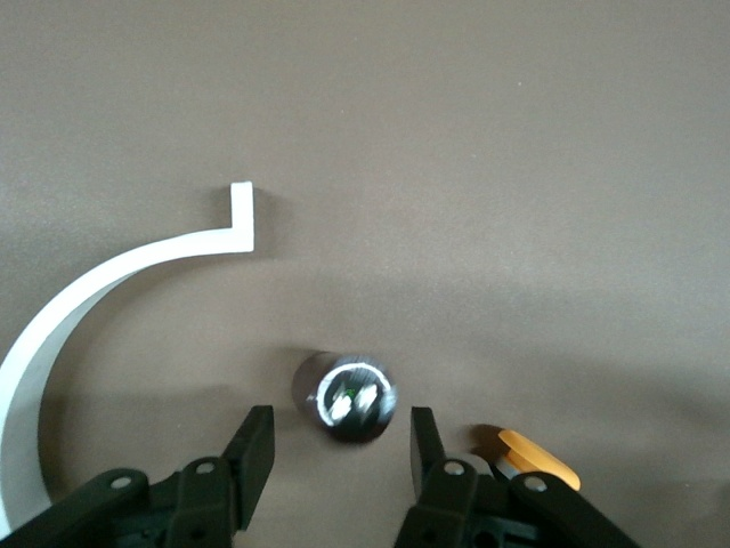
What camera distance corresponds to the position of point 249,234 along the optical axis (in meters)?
0.157

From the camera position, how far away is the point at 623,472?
0.747 feet

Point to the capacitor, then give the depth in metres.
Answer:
(345, 395), 0.145 metres

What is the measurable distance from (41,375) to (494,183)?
0.198 meters

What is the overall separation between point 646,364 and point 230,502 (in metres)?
0.219

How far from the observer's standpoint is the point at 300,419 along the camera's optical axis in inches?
7.36

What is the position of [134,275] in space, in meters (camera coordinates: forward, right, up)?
(0.169, -0.090, 0.001)

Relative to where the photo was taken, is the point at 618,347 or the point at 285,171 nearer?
the point at 285,171

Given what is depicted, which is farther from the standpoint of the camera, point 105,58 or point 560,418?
point 560,418

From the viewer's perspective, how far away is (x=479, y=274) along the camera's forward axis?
0.205 m

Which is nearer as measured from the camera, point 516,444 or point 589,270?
point 516,444

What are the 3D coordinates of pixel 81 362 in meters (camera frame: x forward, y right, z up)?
(0.165, -0.108, -0.031)

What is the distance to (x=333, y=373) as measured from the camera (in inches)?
5.71

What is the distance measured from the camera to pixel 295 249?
184 mm

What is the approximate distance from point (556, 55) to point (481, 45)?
0.129 feet

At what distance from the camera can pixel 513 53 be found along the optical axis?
0.207 metres

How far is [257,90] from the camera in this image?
0.589ft

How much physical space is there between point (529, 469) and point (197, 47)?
22.0 cm
